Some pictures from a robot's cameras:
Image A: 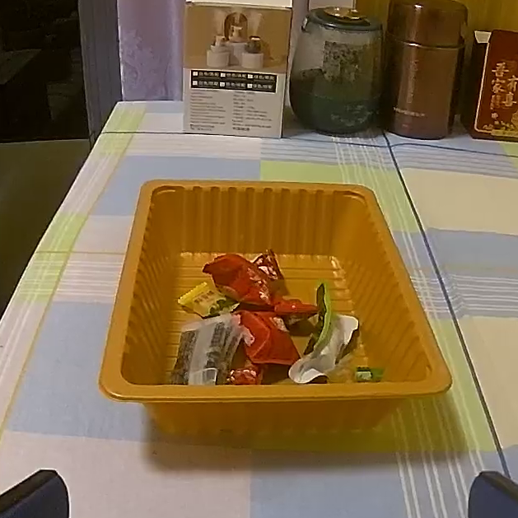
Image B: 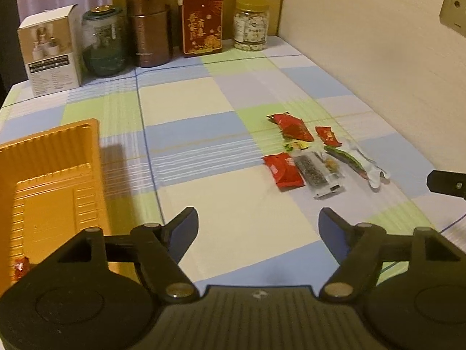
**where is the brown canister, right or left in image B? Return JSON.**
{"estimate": "left"}

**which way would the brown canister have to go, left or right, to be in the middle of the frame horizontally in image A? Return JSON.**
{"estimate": "left"}

